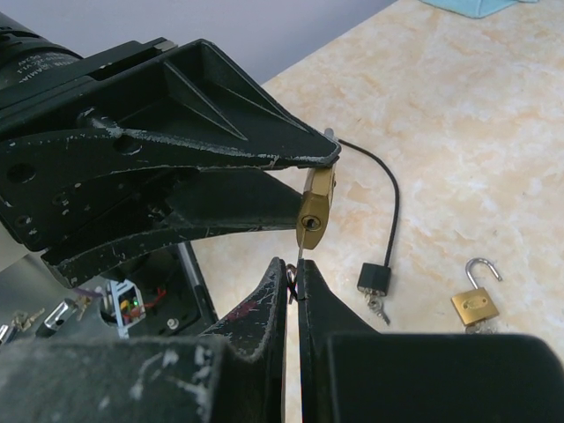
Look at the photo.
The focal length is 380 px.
Please tell me the depth of the surface at (426, 247) as seen from the camera. Its depth is about 44.1 cm.
Is distance camera to the surface at (456, 283) smaller than 20 cm? Answer yes or no. No.
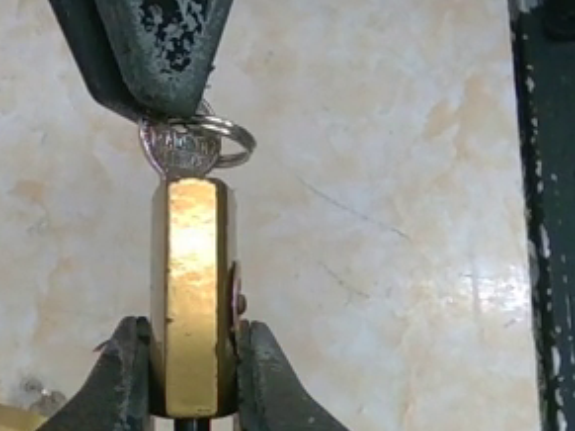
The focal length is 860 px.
Please tell me the depth of the surface at (121, 232) as seen from the camera. Its depth is about 47.2 cm.
Is distance camera to the surface at (261, 422) smaller than 8 cm? Answer yes or no. No.
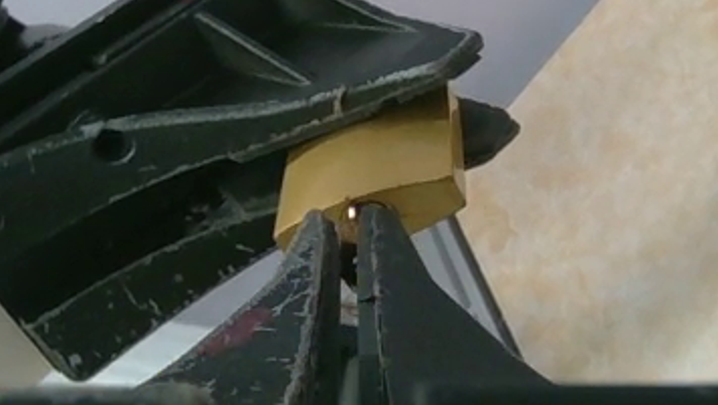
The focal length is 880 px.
Please tell me the depth of the surface at (150, 5) as seen from the camera. Its depth is about 22.4 cm.
Is distance camera to the surface at (117, 309) smaller than 16 cm? Answer yes or no. No.
